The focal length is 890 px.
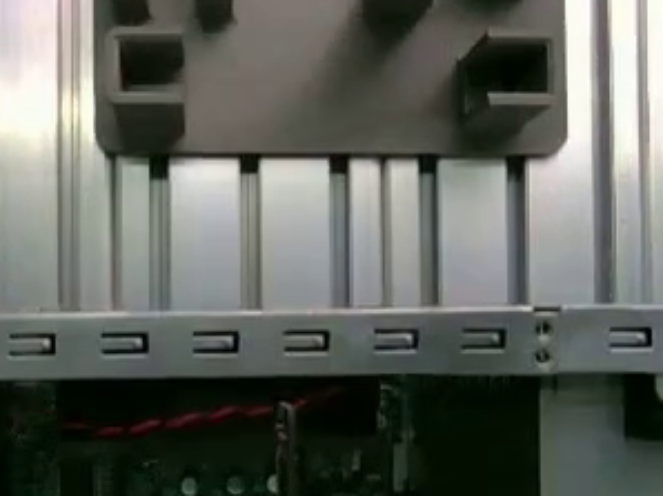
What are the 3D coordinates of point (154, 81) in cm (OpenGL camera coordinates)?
(-7.4, 6.9, -37.2)

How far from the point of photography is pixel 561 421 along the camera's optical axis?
0.236 meters

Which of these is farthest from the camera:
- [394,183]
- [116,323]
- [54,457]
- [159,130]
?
[394,183]

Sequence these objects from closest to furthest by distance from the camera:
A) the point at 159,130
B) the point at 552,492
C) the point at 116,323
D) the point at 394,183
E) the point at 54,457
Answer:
the point at 116,323, the point at 552,492, the point at 54,457, the point at 159,130, the point at 394,183

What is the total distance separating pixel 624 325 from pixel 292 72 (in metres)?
0.213

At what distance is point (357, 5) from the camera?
1.325 ft

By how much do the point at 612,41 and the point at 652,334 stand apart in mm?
231

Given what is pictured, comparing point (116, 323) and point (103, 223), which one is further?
point (103, 223)

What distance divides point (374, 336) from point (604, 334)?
0.058m

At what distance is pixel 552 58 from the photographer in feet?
1.224

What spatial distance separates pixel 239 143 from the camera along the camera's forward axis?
0.388 meters

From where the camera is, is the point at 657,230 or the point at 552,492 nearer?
the point at 552,492

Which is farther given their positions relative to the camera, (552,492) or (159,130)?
(159,130)

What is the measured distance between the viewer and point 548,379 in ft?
0.778

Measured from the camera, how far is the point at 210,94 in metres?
0.389

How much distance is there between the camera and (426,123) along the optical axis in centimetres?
40.2

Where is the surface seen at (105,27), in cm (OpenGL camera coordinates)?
(-9.8, 9.5, -38.9)

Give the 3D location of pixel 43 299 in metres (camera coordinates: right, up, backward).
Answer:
(-0.124, -0.022, -0.371)

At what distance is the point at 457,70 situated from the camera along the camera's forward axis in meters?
0.405

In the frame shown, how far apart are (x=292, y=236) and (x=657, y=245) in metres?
0.164

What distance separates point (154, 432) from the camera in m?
0.355

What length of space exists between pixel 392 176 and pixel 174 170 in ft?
0.314
